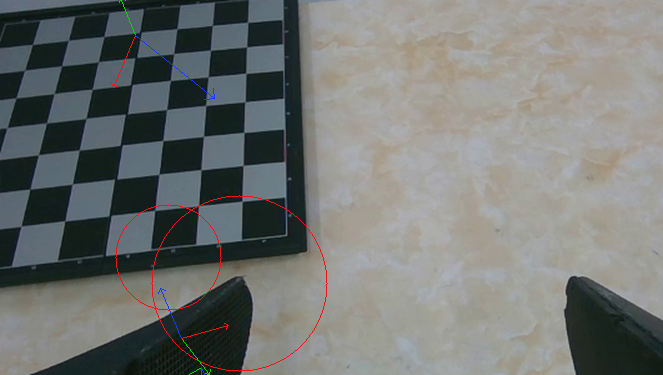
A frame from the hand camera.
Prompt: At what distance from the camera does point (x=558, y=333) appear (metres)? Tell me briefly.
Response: The depth of point (x=558, y=333) is 0.381 m.

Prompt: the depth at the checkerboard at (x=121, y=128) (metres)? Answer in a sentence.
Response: Relative to the camera, the checkerboard at (x=121, y=128) sits at a depth of 0.517 m.

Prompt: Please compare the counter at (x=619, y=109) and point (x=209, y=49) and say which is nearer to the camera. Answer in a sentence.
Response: Between the counter at (x=619, y=109) and point (x=209, y=49), the one that comes first in depth is the counter at (x=619, y=109).

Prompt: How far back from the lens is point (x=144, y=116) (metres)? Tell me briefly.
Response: The camera sees point (x=144, y=116) at a depth of 0.522 m.

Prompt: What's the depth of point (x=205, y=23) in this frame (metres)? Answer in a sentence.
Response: Judging by eye, point (x=205, y=23) is 0.581 m from the camera.

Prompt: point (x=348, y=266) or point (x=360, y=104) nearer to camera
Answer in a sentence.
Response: Between point (x=348, y=266) and point (x=360, y=104), the one more in the foreground is point (x=348, y=266).

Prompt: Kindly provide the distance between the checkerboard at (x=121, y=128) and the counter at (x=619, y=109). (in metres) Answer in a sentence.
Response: The distance separating the checkerboard at (x=121, y=128) and the counter at (x=619, y=109) is roughly 0.461 m.

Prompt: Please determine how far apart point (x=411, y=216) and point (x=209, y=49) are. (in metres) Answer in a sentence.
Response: Measured point to point, point (x=411, y=216) and point (x=209, y=49) are 0.267 m apart.

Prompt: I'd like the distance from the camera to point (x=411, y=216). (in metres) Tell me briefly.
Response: The depth of point (x=411, y=216) is 0.451 m.

